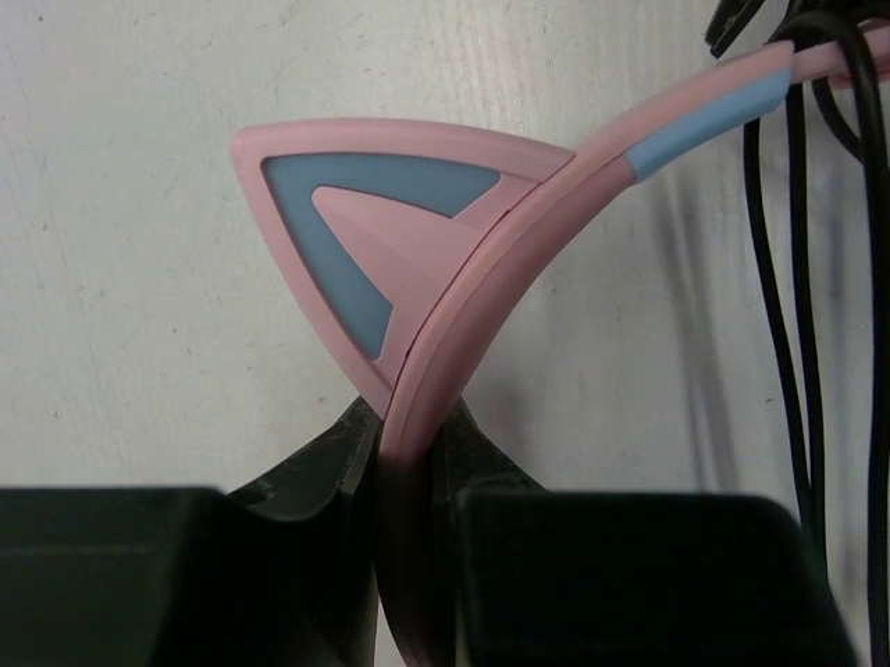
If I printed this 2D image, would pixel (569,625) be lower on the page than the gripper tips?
yes
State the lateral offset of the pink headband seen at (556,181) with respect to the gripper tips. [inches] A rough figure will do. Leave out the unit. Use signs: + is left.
-1
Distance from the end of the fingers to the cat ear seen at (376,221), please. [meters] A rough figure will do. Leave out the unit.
0.07
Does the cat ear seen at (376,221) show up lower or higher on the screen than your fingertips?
higher
